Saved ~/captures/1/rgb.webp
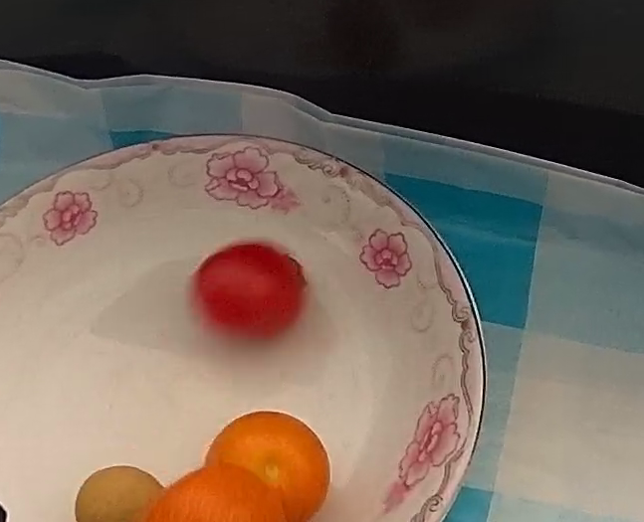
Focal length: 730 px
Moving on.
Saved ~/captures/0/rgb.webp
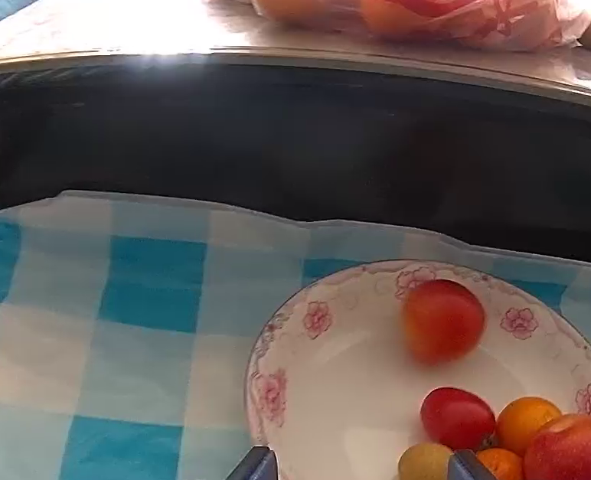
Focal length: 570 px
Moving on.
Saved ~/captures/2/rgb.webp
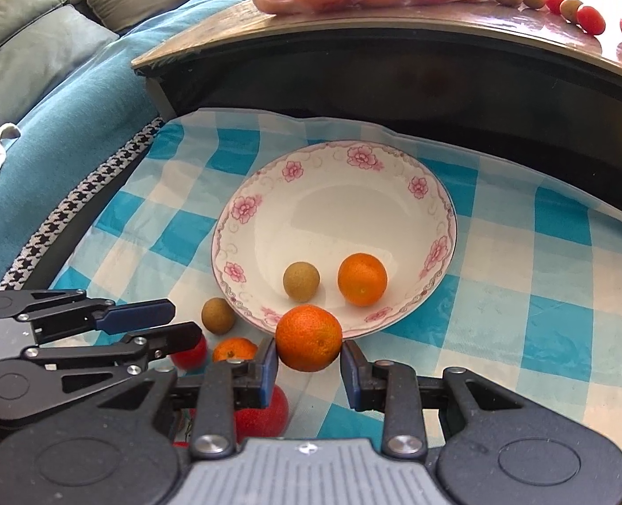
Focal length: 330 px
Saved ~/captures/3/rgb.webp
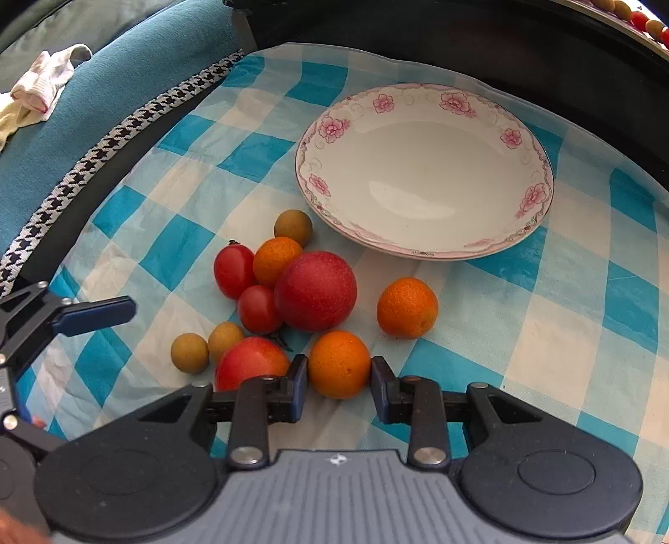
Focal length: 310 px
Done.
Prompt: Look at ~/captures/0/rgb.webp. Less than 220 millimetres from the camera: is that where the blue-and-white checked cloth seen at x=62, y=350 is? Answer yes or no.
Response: No.

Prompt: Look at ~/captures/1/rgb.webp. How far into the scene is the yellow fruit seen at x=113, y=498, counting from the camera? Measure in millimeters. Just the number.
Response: 180

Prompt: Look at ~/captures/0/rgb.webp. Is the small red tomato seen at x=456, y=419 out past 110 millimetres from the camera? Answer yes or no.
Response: Yes.

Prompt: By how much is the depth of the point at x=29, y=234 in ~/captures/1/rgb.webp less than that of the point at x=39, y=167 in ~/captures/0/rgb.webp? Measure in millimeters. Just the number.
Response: 52

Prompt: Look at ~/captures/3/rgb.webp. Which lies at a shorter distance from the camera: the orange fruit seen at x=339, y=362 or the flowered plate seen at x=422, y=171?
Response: orange fruit

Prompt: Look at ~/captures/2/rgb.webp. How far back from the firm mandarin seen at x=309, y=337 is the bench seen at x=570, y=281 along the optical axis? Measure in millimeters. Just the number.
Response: 60

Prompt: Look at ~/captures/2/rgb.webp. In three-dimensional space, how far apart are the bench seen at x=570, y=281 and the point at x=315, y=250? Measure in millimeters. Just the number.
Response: 204

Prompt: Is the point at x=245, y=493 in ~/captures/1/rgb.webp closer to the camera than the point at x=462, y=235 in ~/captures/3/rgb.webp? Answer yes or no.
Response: Yes.

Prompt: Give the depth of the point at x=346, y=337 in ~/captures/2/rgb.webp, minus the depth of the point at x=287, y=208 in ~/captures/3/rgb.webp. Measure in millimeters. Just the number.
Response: -45

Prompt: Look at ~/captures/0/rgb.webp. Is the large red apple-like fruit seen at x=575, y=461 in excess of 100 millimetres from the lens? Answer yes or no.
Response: Yes.

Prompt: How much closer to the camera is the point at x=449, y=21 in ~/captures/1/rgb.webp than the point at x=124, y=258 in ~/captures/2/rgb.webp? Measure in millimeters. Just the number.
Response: 85

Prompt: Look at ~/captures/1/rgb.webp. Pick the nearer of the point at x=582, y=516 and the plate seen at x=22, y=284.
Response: point at x=582, y=516

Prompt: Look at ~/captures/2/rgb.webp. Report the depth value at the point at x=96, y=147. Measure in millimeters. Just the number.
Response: 337

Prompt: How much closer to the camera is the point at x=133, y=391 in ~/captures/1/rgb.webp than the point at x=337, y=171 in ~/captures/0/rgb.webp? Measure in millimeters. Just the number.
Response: 82

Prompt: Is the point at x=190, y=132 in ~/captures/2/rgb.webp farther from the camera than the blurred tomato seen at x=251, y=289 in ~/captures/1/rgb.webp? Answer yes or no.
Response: Yes.

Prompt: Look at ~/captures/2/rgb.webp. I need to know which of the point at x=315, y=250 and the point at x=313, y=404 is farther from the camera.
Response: point at x=315, y=250

